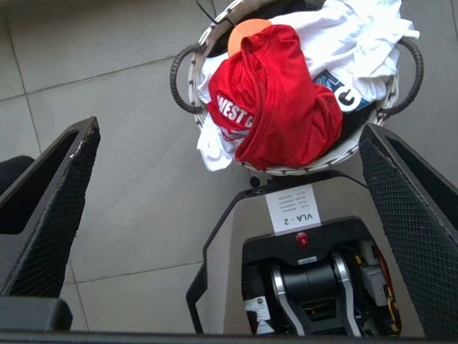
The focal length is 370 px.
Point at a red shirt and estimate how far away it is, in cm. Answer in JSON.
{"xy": [275, 103], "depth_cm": 61.6}
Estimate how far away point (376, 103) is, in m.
0.674
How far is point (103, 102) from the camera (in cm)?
110.5
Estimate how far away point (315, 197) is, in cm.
80.1
